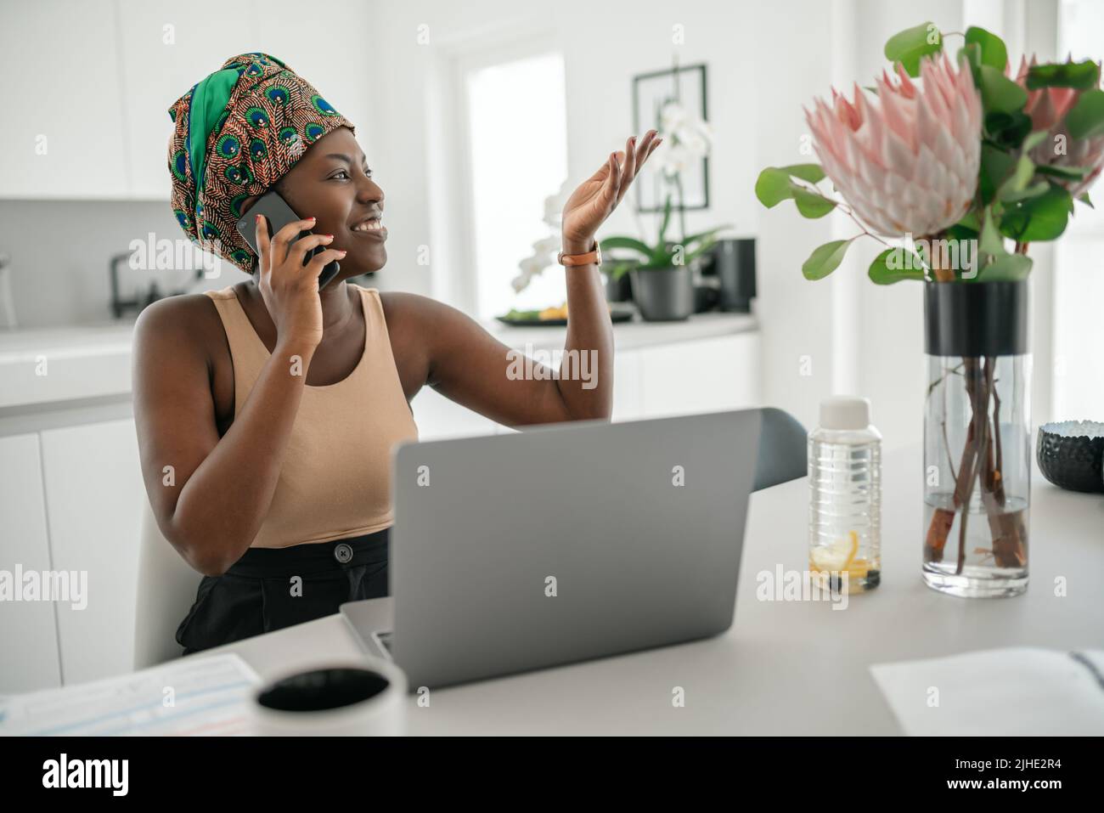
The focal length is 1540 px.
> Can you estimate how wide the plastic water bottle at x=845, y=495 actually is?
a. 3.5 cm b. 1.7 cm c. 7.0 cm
c
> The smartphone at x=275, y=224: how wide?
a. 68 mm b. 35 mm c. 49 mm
a
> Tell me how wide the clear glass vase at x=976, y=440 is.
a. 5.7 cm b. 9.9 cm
b
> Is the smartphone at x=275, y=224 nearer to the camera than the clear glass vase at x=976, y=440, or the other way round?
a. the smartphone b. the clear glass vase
b
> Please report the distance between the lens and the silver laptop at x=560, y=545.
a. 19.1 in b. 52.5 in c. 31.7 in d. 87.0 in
b
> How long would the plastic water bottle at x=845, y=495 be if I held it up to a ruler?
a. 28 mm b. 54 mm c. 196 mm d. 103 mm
c
